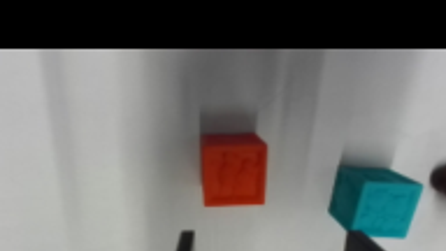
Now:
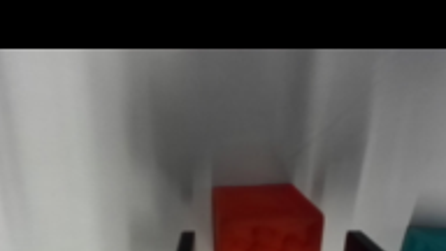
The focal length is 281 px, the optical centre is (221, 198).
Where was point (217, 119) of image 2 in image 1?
[203, 86]
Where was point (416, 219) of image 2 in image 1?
[345, 160]
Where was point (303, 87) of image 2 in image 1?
[261, 63]
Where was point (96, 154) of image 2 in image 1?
[121, 109]
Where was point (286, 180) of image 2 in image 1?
[251, 129]
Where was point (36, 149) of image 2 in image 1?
[81, 105]
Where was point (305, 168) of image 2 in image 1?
[264, 121]
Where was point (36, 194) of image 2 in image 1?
[80, 136]
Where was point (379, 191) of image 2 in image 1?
[317, 139]
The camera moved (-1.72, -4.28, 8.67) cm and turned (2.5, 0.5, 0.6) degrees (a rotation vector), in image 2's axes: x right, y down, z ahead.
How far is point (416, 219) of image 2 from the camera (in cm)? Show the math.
Match in image 1: (345, 160)
Lens distortion: small
Corrected for the turn = (345, 160) rotated by (-2.5, -0.5, -0.6) degrees = (341, 171)
Parallax in x = 341 - 416 = -75 px
Pixels from centre = 341 - 221 = 120 px
Depth = (focal length · move right - pixels from centre · move ahead) / parallax = (281 · (-1.72) - 120 · 8.67) / (-75) = (-483.32 - 1040.4) / (-75) = -1523.72 / (-75) = 20.3 cm
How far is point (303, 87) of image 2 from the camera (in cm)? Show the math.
Match in image 1: (261, 63)
Lens distortion: small
Corrected for the turn = (261, 63) rotated by (-2.5, -0.5, -0.6) degrees = (256, 78)
Parallax in x = 256 - 303 = -47 px
Pixels from centre = 256 - 221 = 35 px
Depth = (focal length · move right - pixels from centre · move ahead) / parallax = (281 · (-1.72) - 35 · 8.67) / (-47) = (-483.32 - 303.45) / (-47) = -786.77 / (-47) = 16.7 cm
